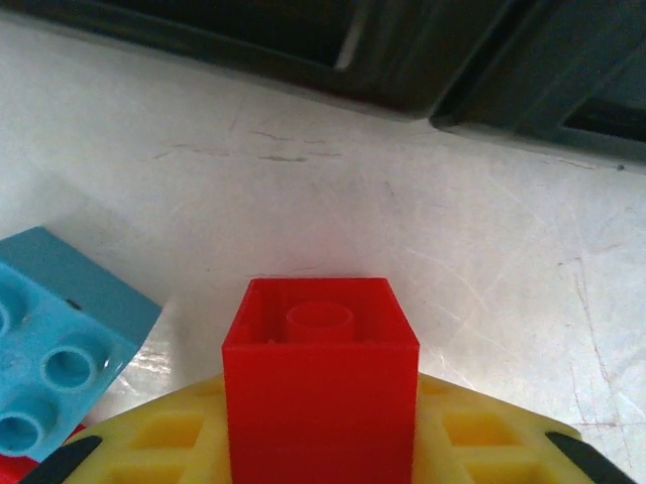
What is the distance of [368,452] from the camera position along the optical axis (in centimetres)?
6.8

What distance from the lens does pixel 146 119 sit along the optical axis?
0.081 meters

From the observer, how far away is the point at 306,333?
2.78 inches

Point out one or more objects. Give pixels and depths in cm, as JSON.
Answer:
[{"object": "blue brick", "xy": [61, 333], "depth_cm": 7.0}, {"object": "red brick", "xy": [321, 373], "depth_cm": 6.4}, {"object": "containers", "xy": [443, 59], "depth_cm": 4.9}]

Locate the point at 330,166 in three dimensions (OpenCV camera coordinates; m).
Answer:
(0.003, -0.017, 0.089)

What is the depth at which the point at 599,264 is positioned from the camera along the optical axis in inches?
4.14

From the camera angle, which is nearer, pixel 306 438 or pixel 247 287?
pixel 306 438

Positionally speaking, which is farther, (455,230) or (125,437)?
(455,230)

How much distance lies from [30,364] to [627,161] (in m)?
0.110

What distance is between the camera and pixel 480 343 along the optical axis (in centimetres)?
10.6

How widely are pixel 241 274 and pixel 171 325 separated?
0.068 feet

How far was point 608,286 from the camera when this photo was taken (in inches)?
4.23

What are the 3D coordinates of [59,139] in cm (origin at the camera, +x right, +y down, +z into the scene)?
(-5.3, -2.1, 8.0)

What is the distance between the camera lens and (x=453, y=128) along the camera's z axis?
0.061m

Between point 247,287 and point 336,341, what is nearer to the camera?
point 336,341

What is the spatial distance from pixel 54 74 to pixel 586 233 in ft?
0.421

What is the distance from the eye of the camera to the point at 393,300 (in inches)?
3.19

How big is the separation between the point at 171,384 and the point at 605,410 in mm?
126
